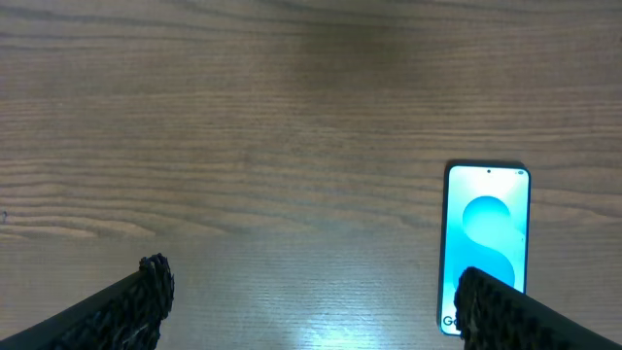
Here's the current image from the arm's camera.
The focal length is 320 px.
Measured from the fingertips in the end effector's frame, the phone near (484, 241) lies 15.8 cm to the right, 11.0 cm down and 16.3 cm forward.
